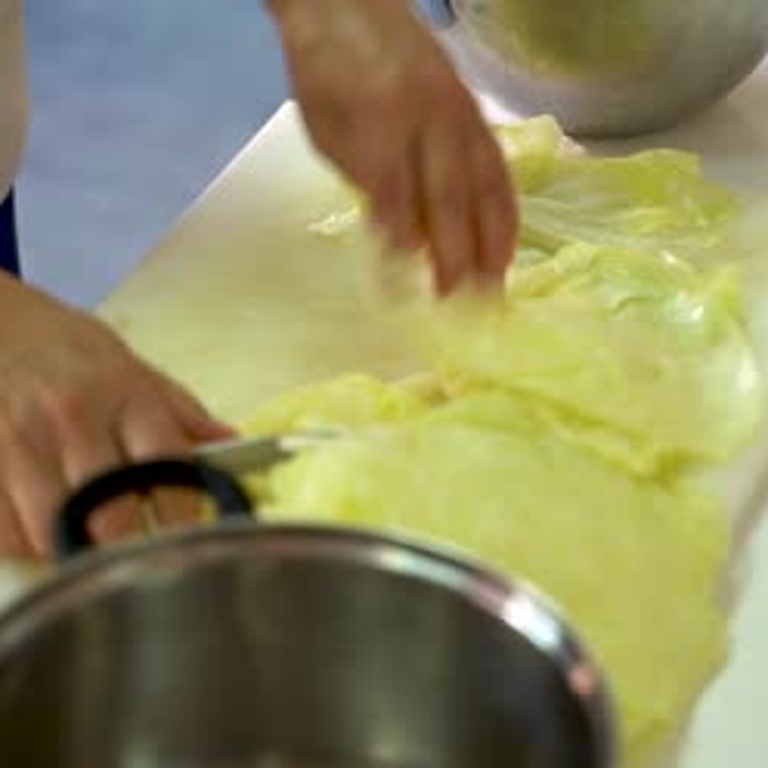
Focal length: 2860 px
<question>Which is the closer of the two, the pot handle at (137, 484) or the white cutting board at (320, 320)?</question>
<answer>The pot handle.</answer>
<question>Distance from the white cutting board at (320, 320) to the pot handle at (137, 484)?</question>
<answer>33.1 cm.</answer>
